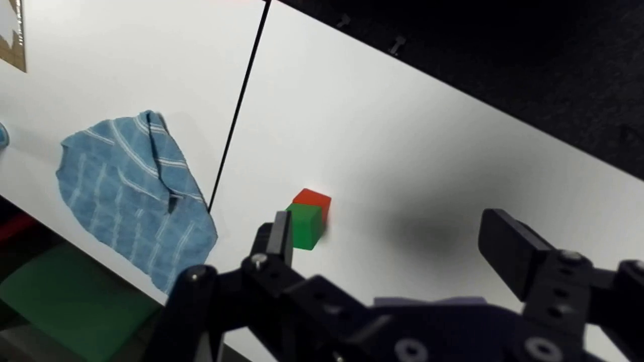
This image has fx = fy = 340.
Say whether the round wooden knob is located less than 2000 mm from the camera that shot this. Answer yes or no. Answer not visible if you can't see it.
not visible
